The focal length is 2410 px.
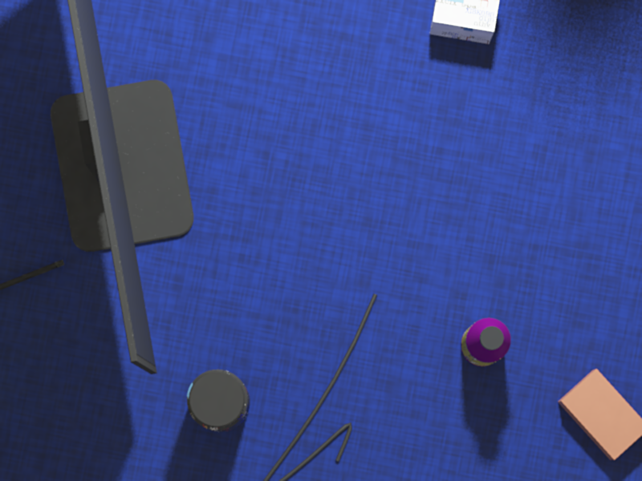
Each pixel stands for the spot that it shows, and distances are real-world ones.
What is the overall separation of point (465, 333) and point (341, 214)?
238mm

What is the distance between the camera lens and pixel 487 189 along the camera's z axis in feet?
10.890

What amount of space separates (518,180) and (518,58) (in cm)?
17.0

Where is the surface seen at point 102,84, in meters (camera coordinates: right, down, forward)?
(-0.282, -0.202, 3.113)

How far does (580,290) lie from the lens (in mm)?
3307

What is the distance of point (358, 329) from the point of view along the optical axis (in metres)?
3.295

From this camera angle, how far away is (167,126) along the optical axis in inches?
130.53

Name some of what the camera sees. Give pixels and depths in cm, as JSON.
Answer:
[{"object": "bottle", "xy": [485, 341], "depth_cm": 311.8}]

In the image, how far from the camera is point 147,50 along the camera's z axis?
131.31 inches

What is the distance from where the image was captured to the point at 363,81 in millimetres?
3333

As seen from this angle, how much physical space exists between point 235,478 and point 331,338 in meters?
0.230

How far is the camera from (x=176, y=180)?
10.854 ft

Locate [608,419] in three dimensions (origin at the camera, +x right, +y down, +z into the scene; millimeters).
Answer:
(387, 242, 3246)

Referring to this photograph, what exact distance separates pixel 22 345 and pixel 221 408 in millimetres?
328

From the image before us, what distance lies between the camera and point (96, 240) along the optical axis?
3.300 metres
